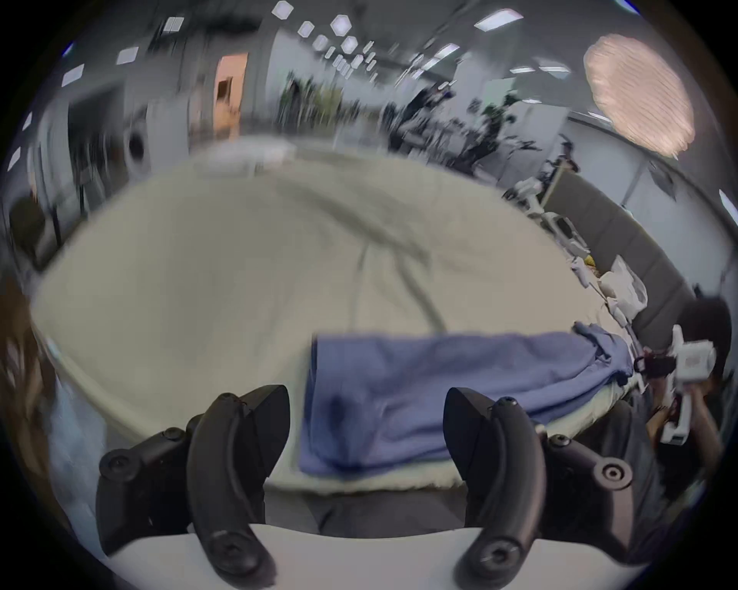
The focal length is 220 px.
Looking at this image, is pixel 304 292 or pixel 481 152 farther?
pixel 481 152

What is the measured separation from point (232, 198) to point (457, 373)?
496 mm

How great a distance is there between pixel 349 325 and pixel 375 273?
9.4 centimetres

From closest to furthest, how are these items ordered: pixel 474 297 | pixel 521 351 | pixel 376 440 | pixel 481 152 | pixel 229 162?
pixel 376 440
pixel 521 351
pixel 474 297
pixel 229 162
pixel 481 152

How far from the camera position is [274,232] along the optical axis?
12.30 inches

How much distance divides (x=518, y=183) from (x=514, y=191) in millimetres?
53

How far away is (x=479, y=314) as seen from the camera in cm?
28.5

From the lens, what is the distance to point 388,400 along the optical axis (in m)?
0.184

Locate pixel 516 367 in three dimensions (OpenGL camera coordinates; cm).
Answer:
(18.8, -9.3, -23.0)

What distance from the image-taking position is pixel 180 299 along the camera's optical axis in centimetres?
20.2

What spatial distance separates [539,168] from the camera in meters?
1.915

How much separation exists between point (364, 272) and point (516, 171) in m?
3.615

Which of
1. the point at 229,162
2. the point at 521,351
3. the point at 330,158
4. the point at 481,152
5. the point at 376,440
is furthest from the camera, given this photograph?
the point at 481,152

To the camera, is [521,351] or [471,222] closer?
[521,351]

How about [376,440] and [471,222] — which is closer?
[376,440]

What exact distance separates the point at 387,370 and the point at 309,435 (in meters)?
0.094

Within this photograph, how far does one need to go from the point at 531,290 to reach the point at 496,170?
391.2 cm

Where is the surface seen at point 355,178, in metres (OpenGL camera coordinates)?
(-0.037, 0.314, -0.529)

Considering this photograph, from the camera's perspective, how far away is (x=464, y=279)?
0.331 meters

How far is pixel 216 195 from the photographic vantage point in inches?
14.50

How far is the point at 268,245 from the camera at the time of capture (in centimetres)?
29.1

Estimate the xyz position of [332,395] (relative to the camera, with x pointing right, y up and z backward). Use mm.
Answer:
(-33, -88, -178)

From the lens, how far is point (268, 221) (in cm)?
33.0
